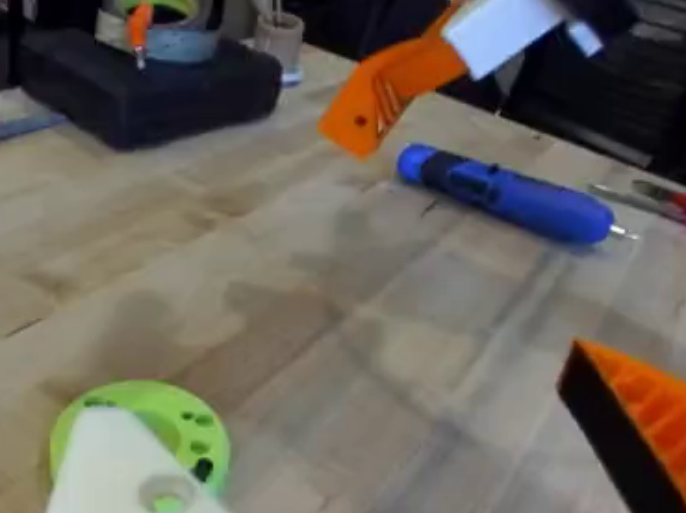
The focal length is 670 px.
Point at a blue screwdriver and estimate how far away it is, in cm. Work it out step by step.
Position in the image: (547, 208)
Edges: (397, 163), (636, 237)
Span in pixels = √((636 - 397)² + (237 - 163)²) = 250 px
True span ≈ 25.2 cm
Depth = focal length × true span / span in pixels = 670 × 25.2 / 250 = 67.5 cm
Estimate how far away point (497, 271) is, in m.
0.575
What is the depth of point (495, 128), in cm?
87.8
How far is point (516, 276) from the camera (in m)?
0.572
